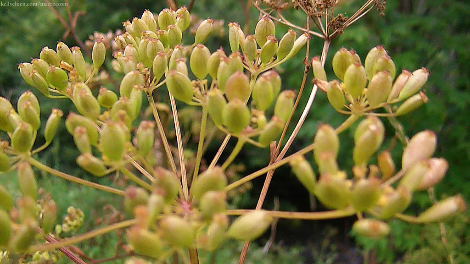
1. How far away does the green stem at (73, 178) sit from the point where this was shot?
7.9 centimeters.
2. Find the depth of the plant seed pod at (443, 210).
7.0 centimeters.
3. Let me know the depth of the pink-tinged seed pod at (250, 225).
6.9 centimeters.
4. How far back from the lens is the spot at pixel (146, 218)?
6.5 centimeters.
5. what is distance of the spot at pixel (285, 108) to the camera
8.1 centimeters.
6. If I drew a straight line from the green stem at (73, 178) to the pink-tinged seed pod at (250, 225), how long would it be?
2.7 centimeters.
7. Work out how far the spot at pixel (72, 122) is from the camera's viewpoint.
7.9 centimeters.
